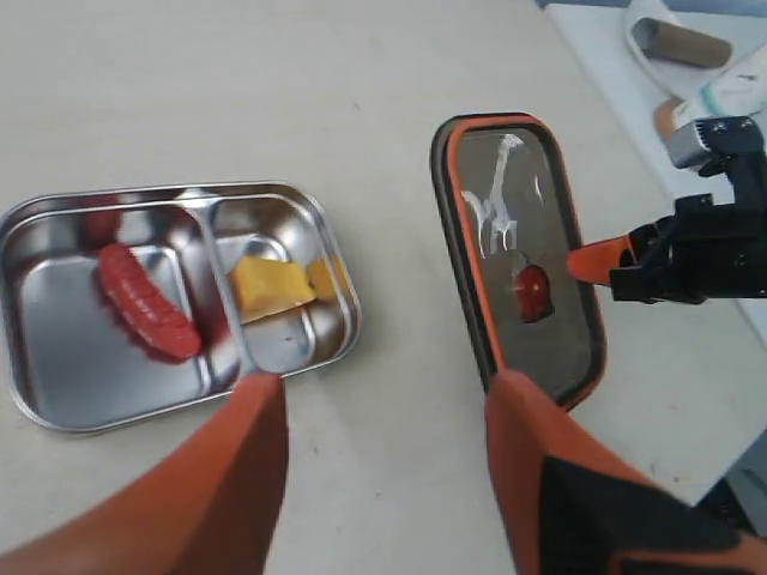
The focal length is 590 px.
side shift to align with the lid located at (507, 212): 3.5 inches to the right
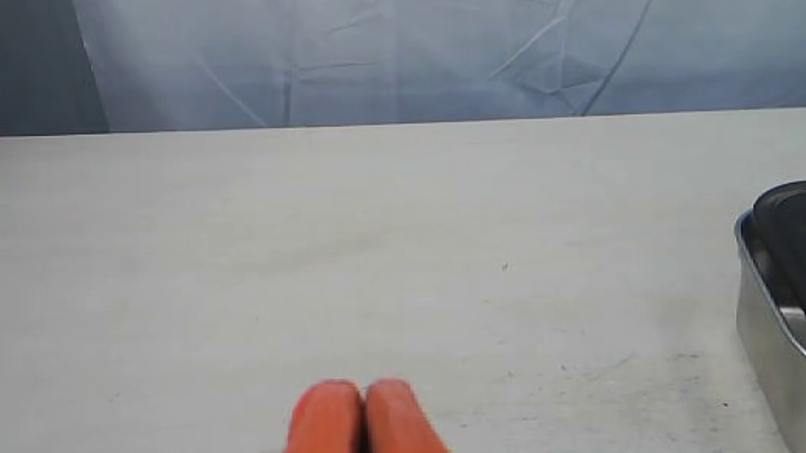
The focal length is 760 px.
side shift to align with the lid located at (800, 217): 8.3 inches to the right
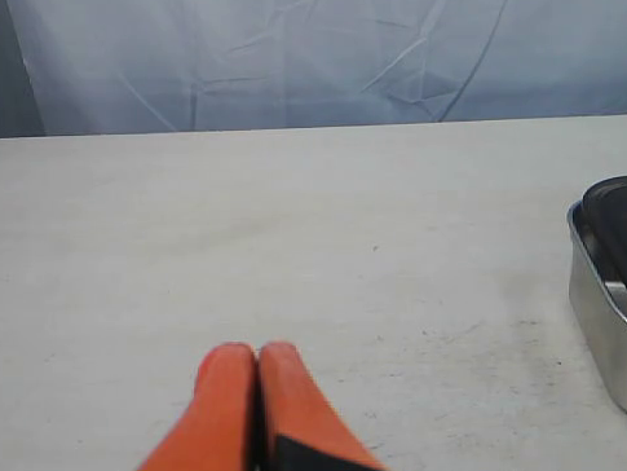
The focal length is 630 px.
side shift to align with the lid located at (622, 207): 8.3 inches to the right
